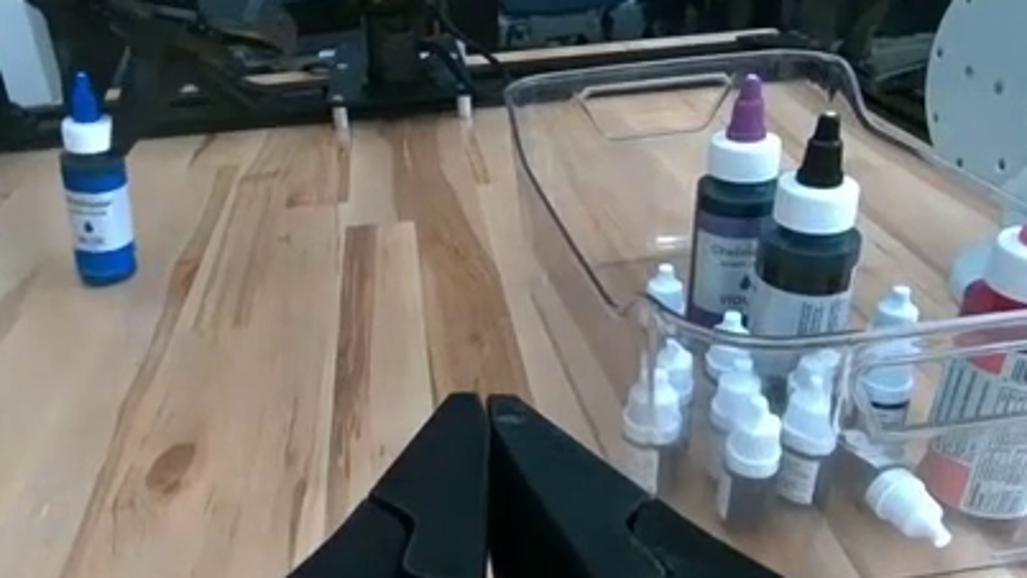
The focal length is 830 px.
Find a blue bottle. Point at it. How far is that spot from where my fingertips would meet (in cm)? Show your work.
Where the fingertips would meet: pixel (494, 426), depth ≈ 10.9 cm
Blue bottle: pixel (88, 162), depth ≈ 45.5 cm
Forward = object depth - fingertip depth = 45.5 - 10.9 = 34.6 cm
Right of the fingertips ≈ -19.0 cm
Down from the fingertips ≈ -8.6 cm
Straight-line distance = √(forward² + right² + down²) = √(34.6² + (-19.0)² + (-8.6)²) = 40.4 cm
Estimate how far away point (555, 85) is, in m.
0.721
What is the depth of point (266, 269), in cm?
49.2
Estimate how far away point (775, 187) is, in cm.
30.8
